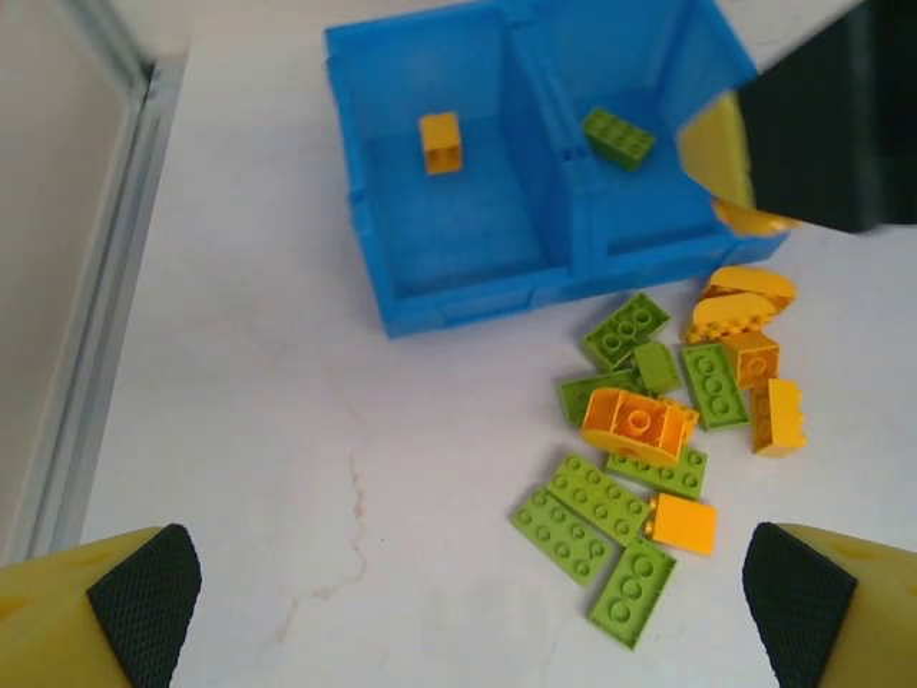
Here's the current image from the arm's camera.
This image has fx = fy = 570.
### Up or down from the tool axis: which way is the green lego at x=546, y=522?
down

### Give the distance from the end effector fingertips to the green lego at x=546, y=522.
30.6 cm

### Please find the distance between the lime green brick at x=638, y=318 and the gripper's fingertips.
37.4 cm

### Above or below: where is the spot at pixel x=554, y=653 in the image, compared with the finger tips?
below

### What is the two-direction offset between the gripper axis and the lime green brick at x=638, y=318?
13.5 cm right; 10.0 cm down

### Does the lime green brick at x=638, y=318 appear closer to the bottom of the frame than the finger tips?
no

